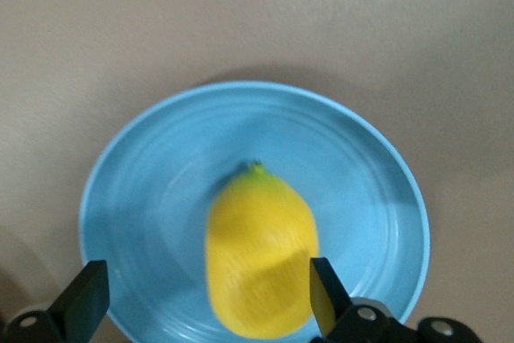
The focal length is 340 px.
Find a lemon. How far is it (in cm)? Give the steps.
Pixel: (260, 244)
Edges: (206, 250), (317, 250)
Span in the image = 317 - 206 = 111 px
True span ≈ 5.9 cm
Depth = focal length * true span / span in the image = 340 * 5.9 / 111 = 18.1 cm
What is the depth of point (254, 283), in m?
0.17
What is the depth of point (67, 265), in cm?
25.5
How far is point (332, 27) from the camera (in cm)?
18.7
